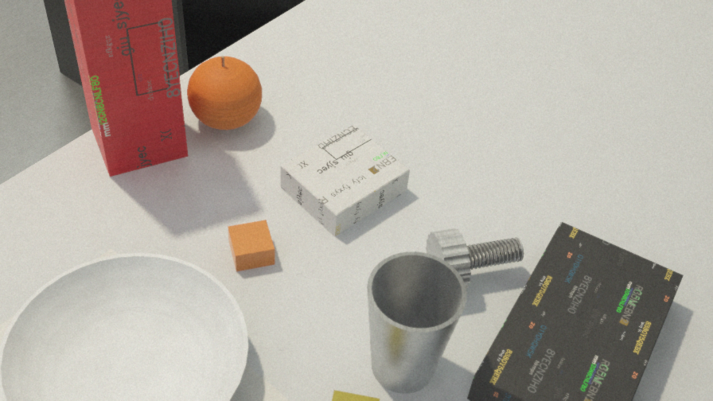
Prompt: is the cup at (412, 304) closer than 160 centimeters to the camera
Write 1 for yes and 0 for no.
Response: 1

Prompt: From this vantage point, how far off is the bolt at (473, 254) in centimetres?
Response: 68.5

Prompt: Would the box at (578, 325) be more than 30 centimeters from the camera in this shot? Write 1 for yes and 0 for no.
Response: 1

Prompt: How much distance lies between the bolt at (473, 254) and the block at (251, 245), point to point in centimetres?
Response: 17.3

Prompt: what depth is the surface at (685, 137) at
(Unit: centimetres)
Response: 83.9

